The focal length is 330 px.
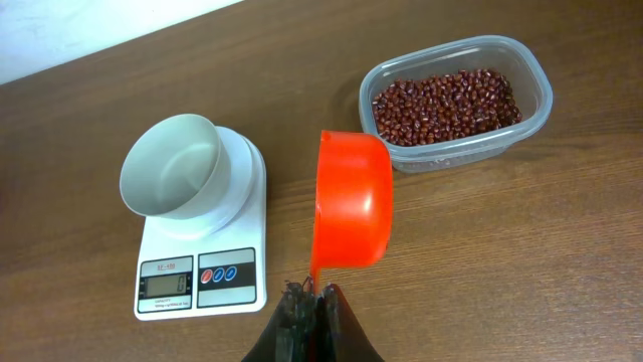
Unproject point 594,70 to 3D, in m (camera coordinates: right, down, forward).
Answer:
(0.298, -0.119, 0.350)

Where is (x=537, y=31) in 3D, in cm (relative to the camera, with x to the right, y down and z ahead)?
(26.4, -18.0, 39.1)

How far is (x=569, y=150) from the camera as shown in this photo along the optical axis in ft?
1.053

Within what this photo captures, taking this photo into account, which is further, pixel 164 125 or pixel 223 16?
pixel 223 16

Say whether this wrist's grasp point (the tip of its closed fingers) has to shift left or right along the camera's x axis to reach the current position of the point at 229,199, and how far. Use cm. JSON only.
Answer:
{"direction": "left", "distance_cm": 9.6}

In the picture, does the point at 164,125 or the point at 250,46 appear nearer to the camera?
the point at 164,125

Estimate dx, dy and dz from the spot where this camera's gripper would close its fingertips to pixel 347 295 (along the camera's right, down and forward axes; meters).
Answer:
(0.028, 0.077, 0.222)

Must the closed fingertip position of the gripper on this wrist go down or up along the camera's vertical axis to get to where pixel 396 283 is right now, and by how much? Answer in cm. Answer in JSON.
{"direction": "down", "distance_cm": 6.3}

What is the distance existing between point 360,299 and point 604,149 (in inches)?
10.90

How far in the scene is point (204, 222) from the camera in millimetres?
350

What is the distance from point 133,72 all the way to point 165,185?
0.313m

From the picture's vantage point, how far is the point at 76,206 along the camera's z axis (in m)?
0.467

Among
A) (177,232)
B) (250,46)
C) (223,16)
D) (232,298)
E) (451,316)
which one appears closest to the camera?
(451,316)

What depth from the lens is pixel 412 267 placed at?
0.312m

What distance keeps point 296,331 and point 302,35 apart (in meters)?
0.500

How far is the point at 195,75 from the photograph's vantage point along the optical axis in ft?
1.716

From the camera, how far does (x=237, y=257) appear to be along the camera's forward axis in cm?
34.2

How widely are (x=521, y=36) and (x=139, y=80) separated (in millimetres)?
580

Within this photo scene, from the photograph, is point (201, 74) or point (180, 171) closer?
point (180, 171)

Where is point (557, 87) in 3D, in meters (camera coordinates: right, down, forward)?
(0.260, -0.101, 0.353)

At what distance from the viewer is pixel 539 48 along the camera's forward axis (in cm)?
38.0

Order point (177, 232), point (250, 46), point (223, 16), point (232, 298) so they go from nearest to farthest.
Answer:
point (232, 298)
point (177, 232)
point (250, 46)
point (223, 16)

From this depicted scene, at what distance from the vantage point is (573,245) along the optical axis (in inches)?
11.21

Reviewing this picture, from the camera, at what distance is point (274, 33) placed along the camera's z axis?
517 millimetres

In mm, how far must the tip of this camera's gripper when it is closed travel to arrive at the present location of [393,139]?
244

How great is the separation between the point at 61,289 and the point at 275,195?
30.3cm

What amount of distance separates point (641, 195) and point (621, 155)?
0.136ft
